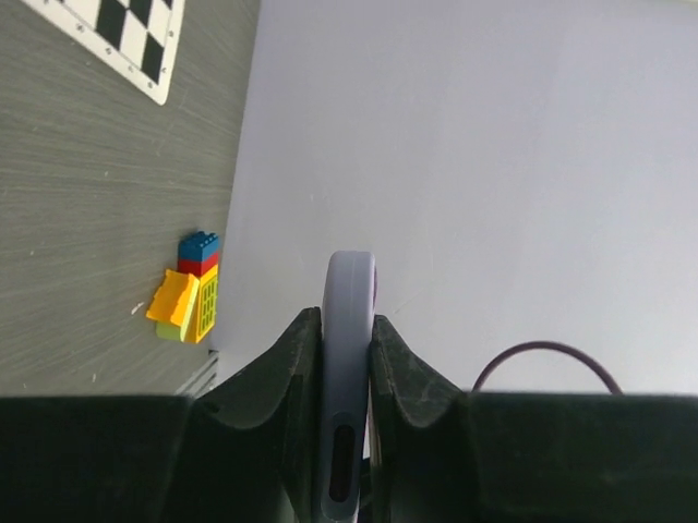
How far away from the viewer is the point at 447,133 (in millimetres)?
787

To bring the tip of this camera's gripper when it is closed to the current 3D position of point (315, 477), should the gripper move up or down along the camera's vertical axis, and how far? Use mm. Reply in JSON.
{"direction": "down", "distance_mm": 32}

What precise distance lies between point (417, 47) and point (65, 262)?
0.63 m

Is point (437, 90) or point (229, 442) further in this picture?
point (437, 90)

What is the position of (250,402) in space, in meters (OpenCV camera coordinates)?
(-0.016, 0.023, 0.075)

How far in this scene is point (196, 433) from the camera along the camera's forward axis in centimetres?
3.7

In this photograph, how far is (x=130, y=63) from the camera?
411 mm

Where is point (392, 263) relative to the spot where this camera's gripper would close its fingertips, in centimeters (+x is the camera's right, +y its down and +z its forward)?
(7.8, -1.6, 66.5)

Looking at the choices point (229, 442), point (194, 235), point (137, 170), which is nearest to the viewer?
point (229, 442)

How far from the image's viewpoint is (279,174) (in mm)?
801

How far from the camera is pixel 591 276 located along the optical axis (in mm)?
808

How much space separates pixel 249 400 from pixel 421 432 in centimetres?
4.2

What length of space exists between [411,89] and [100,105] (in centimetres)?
52.7

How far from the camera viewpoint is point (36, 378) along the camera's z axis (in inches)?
14.27

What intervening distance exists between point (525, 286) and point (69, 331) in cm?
68.4

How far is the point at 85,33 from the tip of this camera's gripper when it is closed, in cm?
33.3

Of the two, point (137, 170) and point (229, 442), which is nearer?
point (229, 442)

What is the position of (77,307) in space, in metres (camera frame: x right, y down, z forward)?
(-0.233, 0.040, 0.402)

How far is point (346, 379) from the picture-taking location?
11.1cm

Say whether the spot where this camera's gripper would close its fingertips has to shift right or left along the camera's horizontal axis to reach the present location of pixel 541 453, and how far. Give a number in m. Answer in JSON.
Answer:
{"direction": "right", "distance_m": 0.016}

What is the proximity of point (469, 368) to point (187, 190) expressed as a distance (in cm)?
55.7

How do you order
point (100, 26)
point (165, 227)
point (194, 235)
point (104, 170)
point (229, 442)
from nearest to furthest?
point (229, 442) → point (100, 26) → point (104, 170) → point (165, 227) → point (194, 235)

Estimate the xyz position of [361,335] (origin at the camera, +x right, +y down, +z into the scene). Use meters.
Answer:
(0.003, 0.018, 0.115)

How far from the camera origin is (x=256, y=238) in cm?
81.5

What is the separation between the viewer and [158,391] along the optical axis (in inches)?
24.26

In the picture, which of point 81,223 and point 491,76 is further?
point 491,76

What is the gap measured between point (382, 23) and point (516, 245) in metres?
0.43
